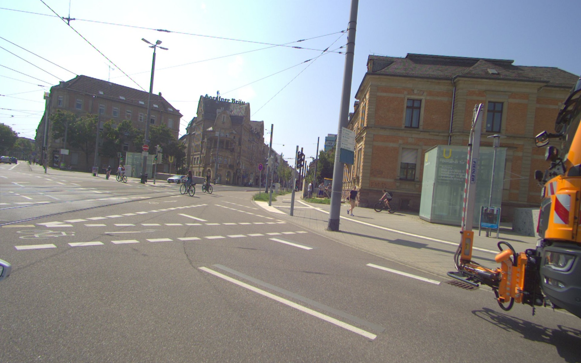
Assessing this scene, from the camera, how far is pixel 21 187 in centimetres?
1461

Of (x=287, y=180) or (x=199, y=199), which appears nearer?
(x=199, y=199)

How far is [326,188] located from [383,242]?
1003 inches

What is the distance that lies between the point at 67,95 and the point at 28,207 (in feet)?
217

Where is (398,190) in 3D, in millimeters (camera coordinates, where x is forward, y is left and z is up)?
(25119, -8932, -61)

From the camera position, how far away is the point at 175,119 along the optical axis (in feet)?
243

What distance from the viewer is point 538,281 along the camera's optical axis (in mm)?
3476

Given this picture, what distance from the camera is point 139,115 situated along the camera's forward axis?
69.0 m

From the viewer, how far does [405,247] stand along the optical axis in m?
9.16

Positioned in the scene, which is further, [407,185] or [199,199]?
[407,185]

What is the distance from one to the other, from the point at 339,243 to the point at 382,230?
3886 mm

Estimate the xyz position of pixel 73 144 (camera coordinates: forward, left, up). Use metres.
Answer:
(55.95, 40.95, 8.14)

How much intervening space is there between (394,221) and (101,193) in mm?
15246

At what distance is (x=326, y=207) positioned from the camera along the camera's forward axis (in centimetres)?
2136

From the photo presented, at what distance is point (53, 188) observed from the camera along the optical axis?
15443 mm

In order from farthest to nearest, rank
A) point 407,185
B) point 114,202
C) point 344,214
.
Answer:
1. point 407,185
2. point 344,214
3. point 114,202

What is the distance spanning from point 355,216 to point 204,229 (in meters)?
10.0

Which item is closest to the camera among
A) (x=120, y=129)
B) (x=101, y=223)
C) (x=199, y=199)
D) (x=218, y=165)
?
(x=101, y=223)

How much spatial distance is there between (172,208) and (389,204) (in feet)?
52.4

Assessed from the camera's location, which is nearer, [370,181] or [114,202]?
[114,202]

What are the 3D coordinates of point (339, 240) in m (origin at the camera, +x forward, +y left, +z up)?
(9.55, -1.54, -1.57)

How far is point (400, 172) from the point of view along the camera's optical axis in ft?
82.7

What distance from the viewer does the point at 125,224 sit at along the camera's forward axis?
788cm
